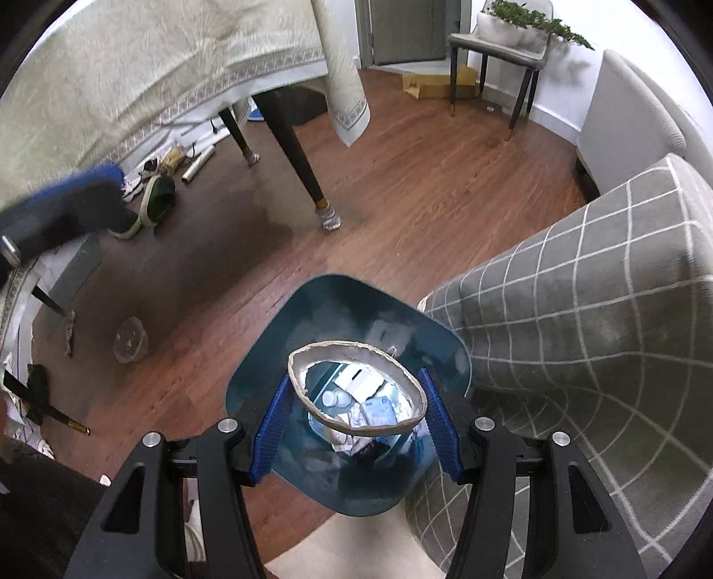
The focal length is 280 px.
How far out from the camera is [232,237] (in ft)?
2.479

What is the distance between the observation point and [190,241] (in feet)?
2.538

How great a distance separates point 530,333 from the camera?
171 millimetres

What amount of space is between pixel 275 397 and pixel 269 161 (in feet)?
3.490

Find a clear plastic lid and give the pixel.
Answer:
(130, 340)

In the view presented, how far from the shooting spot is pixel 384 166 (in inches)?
33.30

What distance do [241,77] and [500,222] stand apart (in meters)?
0.736

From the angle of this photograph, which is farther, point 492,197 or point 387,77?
point 387,77

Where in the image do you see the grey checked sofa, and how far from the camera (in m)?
(579,321), 0.119 m

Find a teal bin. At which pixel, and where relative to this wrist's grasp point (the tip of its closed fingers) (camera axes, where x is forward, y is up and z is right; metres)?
(356, 307), offset (0.238, 0.027, 0.001)

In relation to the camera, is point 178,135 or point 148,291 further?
point 148,291

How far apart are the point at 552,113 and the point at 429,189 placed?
108.3 centimetres

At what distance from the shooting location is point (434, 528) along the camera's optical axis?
0.169 metres

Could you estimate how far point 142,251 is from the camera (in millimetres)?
791

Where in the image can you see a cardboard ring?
(356, 344)

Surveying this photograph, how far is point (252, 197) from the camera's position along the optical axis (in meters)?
0.832

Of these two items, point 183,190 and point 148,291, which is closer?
point 148,291

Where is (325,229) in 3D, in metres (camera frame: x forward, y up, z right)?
(0.731, 0.195, -0.083)

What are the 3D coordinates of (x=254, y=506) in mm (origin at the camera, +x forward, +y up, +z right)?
(430, -438, -214)

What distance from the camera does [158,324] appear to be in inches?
25.27

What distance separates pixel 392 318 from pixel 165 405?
61.9 cm
